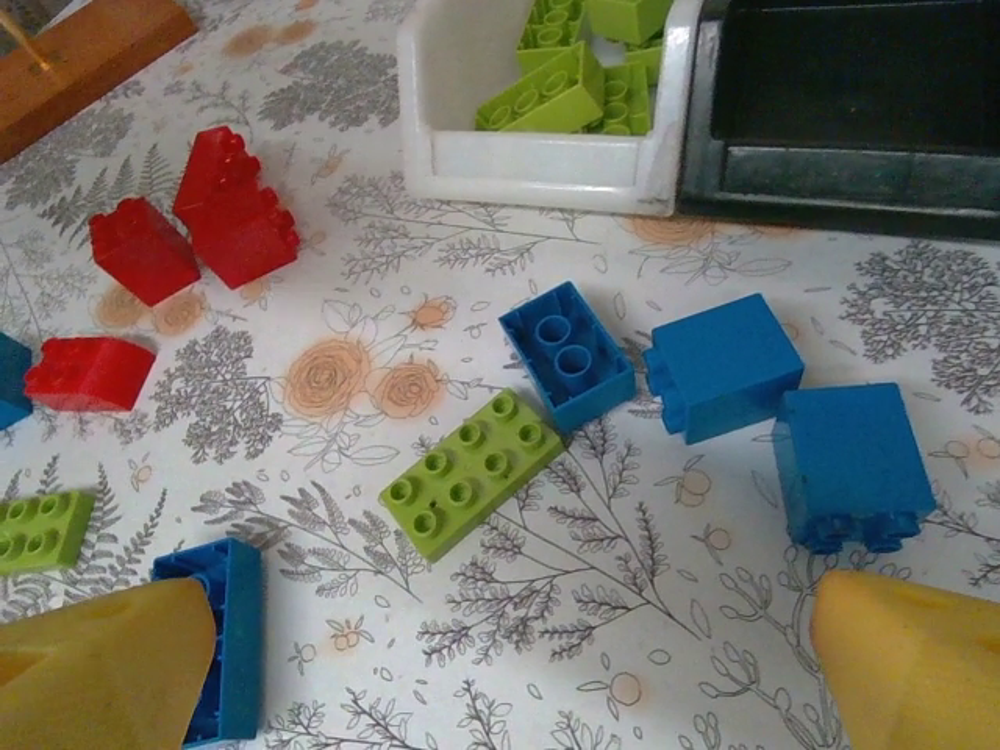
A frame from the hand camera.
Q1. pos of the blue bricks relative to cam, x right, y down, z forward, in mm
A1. (70, -2, 193)

